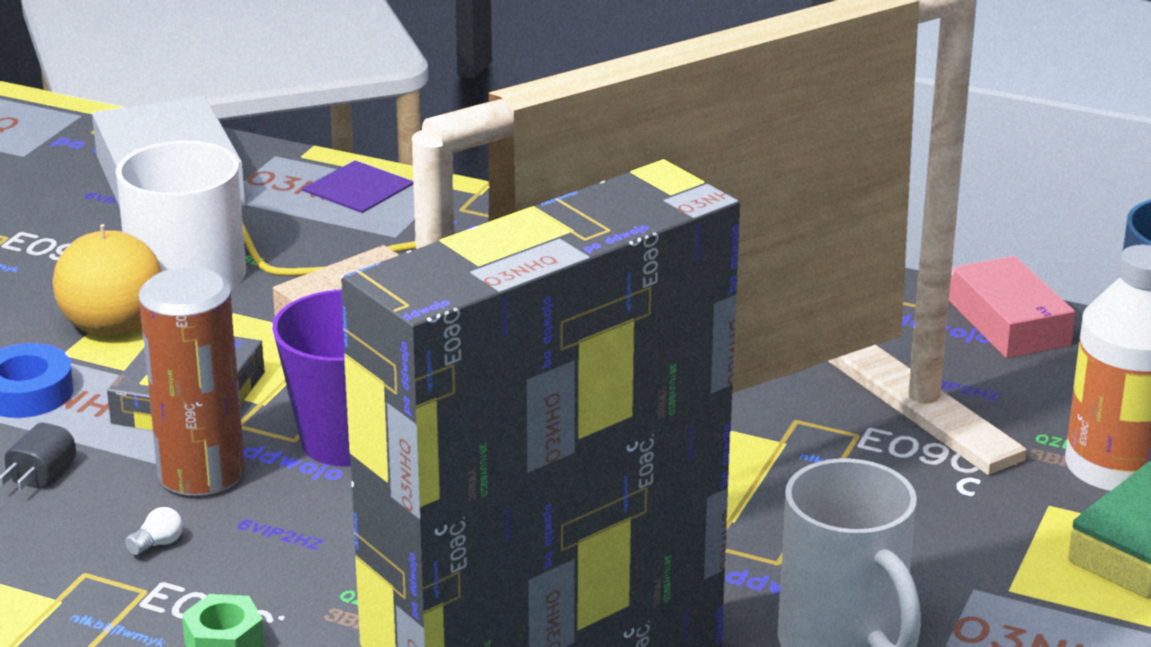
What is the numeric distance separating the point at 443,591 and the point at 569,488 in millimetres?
81

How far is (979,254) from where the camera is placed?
2812 millimetres

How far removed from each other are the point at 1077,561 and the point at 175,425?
0.533 metres

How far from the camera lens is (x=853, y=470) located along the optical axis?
4.344 feet

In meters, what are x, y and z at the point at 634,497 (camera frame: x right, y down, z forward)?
(0.030, 0.087, 1.212)

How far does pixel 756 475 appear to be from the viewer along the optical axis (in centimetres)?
147.9

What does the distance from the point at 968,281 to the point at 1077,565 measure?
289 mm

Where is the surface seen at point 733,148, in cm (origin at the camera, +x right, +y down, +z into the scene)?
(8.7, -9.7, 133.3)

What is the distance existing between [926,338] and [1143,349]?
0.477 ft

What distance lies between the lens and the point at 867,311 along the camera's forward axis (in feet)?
4.736

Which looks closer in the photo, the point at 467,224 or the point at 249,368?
the point at 249,368

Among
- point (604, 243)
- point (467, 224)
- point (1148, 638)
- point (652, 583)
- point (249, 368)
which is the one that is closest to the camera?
point (604, 243)

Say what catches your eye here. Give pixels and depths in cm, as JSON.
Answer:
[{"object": "box", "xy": [1012, 306], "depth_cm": 160.3}, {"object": "tile", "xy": [358, 186], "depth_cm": 180.6}]

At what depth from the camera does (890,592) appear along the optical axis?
1293mm

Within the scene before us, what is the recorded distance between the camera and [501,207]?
129.8cm

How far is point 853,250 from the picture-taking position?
4.648ft

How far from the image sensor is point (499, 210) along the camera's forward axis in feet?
4.261

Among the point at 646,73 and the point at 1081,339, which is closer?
the point at 646,73
